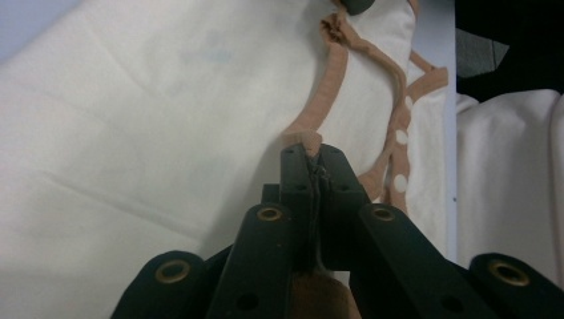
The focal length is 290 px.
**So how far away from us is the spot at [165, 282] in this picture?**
Roughly 5.5 cm

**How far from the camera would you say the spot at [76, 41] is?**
Roughly 14.1 cm

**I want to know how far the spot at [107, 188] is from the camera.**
Roughly 11.3 cm

